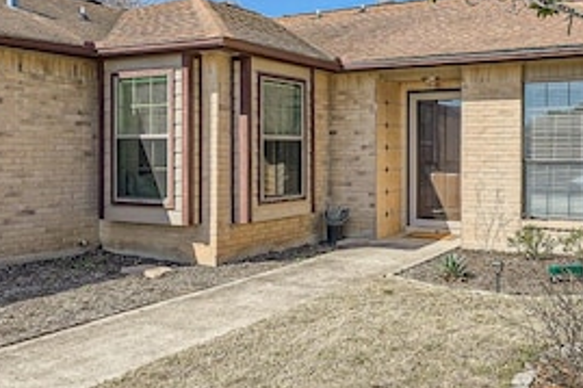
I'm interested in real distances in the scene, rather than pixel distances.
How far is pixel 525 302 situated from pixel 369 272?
250 centimetres

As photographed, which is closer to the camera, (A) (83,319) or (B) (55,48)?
(A) (83,319)

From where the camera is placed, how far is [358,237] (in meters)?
11.1

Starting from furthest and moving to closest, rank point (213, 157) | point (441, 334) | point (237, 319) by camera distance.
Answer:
point (213, 157) > point (237, 319) > point (441, 334)

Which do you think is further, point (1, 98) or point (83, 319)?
point (1, 98)

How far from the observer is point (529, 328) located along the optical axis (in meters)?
5.15

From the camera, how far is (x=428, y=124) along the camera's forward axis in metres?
11.5

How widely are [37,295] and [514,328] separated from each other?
5.36 metres

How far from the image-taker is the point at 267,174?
991cm

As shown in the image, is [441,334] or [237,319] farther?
[237,319]

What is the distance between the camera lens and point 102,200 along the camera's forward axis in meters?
10.2

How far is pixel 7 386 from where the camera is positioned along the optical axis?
4.81m

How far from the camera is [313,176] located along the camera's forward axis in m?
10.8

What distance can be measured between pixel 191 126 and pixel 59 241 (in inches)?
108

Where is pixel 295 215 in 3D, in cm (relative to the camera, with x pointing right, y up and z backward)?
(13, -35, -1050)

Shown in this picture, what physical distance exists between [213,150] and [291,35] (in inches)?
134

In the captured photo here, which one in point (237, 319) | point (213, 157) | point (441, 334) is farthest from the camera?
point (213, 157)

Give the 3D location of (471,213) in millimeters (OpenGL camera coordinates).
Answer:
(2952, -317, -9798)

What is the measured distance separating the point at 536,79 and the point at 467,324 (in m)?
5.04

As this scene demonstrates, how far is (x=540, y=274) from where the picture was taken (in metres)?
7.71

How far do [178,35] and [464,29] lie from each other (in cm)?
488

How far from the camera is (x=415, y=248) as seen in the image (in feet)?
33.0

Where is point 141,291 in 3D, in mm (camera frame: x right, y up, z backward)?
(-1702, -1134, -7736)
